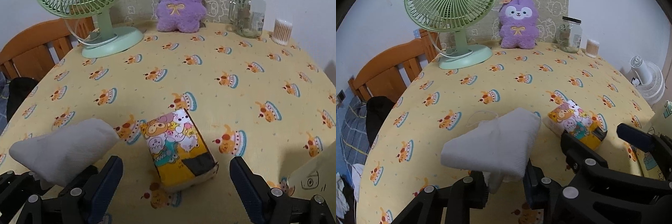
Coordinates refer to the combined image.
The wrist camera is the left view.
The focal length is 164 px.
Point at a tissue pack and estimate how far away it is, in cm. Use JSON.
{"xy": [180, 147], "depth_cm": 13.9}
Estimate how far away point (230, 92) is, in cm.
22.4
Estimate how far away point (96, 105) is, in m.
0.221
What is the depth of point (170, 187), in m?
0.122
